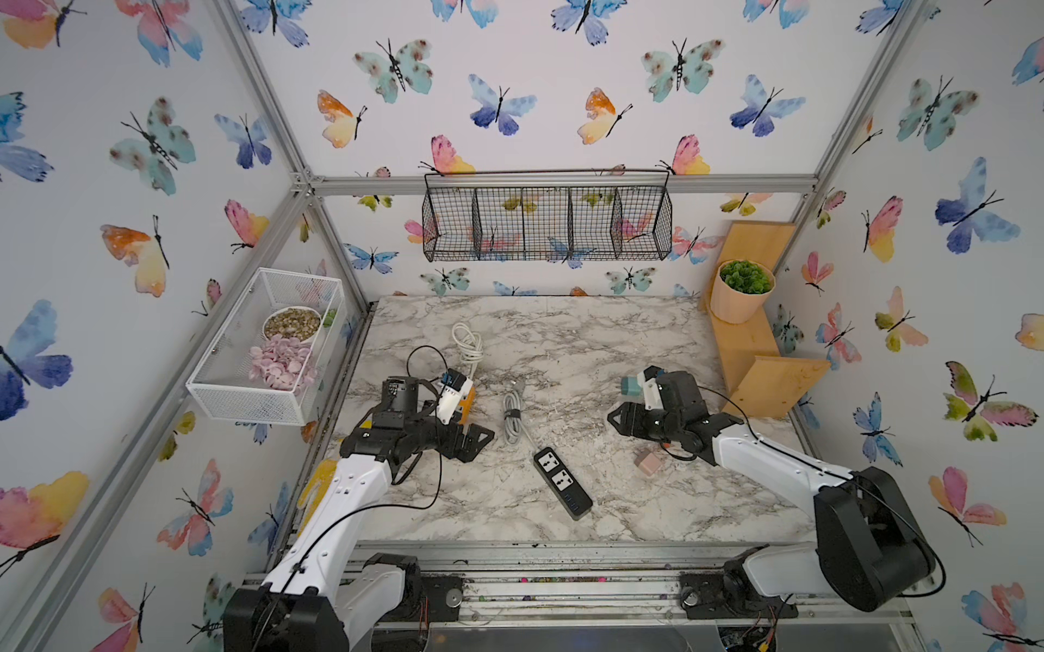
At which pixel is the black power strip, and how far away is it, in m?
(563, 485), 0.860 m
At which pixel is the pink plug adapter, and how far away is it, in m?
(650, 465), 0.899 m
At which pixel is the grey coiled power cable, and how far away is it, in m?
(515, 427), 0.945 m
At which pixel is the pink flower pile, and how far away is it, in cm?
(283, 364), 63.0 cm
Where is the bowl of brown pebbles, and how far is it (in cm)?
(304, 324), 71.2 cm
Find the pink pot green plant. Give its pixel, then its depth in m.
(741, 287), 1.015 m
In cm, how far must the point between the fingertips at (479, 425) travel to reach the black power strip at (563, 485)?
22.3
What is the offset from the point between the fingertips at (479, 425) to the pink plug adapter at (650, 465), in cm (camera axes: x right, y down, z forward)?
36.1, 10.4, 8.9
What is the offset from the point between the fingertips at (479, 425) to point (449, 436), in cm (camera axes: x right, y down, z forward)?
-3.7, -0.1, -9.9
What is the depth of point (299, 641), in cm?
37.9
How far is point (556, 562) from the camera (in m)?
0.817
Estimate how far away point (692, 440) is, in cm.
64.8
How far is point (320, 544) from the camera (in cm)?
44.3
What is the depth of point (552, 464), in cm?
89.2
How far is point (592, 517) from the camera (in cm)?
84.9
